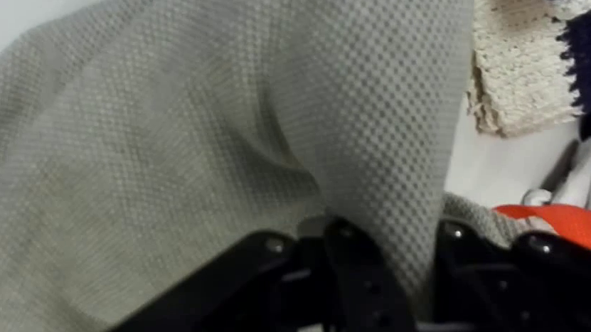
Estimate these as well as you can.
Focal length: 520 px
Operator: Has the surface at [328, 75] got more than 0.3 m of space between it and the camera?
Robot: No
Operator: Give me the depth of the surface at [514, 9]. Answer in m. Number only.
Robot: 0.337
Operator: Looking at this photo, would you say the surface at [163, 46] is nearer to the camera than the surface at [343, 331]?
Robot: No
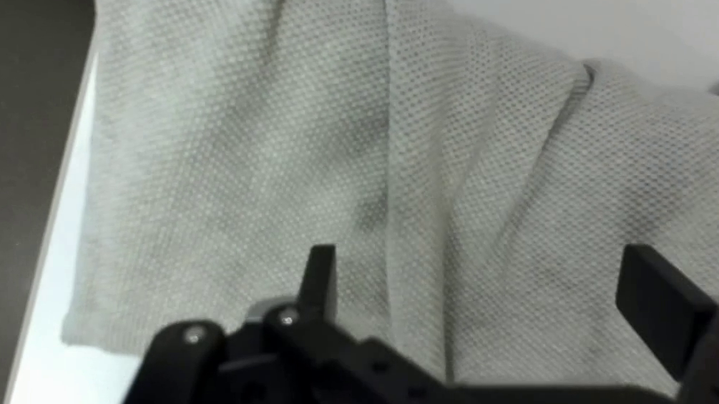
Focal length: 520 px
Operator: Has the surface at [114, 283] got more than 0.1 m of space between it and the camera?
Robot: Yes
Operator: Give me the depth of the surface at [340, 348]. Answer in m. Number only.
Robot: 0.098
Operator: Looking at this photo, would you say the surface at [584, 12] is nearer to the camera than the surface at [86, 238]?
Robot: No
